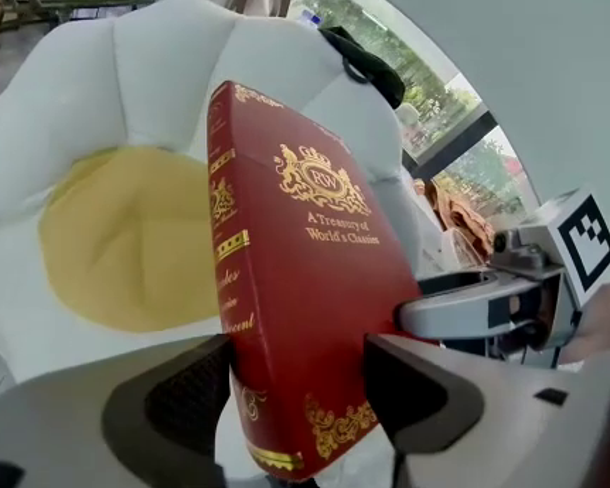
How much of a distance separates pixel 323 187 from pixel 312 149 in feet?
0.110

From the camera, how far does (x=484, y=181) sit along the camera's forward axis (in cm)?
101.2

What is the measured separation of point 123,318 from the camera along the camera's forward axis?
22.6 cm

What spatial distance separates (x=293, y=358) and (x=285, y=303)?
0.023 m

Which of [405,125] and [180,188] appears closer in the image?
[180,188]

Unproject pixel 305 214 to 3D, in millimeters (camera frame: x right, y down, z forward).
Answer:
(0, -16, 115)

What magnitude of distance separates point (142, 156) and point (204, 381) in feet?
1.427

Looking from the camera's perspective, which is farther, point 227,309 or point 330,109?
point 330,109

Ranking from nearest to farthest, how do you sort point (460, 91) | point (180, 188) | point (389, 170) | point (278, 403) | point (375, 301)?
1. point (278, 403)
2. point (375, 301)
3. point (180, 188)
4. point (389, 170)
5. point (460, 91)

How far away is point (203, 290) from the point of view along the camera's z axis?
0.948 ft

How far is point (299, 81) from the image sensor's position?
1.161 feet

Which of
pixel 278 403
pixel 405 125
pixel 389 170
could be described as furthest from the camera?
pixel 405 125

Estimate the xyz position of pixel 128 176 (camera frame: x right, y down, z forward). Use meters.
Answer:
(-0.305, -0.116, 0.292)

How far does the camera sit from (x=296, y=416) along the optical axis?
7.0 centimetres

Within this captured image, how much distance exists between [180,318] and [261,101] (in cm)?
28.5

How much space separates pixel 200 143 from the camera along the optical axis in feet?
1.306

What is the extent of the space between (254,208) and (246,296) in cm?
4.1

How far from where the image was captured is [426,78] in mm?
728

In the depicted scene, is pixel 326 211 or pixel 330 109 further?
pixel 330 109

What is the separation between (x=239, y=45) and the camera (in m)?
0.315

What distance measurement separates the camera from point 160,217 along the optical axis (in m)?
0.302

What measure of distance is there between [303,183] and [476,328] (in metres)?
0.141

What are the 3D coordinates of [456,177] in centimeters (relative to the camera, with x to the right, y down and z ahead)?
(87.9, -38.0, 105.4)
